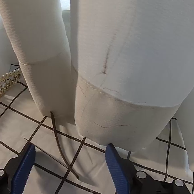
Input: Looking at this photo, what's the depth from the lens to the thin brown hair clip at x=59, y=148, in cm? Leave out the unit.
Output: 11.7
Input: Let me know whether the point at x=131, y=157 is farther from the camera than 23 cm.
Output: no
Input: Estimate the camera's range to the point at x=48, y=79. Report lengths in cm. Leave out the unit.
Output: 9.4
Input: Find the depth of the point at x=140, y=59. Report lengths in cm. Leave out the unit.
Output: 5.2
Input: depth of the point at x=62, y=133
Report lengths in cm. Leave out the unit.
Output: 12.8
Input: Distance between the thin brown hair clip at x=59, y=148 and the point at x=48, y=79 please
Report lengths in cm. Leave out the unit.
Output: 6.4
